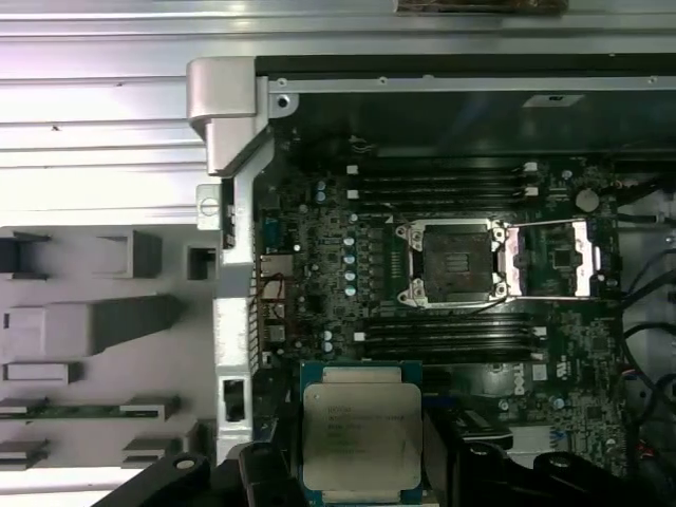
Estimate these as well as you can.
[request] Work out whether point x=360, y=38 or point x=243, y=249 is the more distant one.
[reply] point x=360, y=38
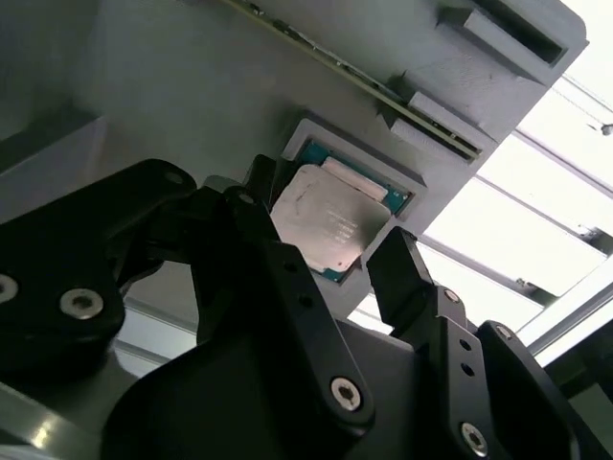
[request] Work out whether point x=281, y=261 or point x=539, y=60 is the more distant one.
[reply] point x=539, y=60
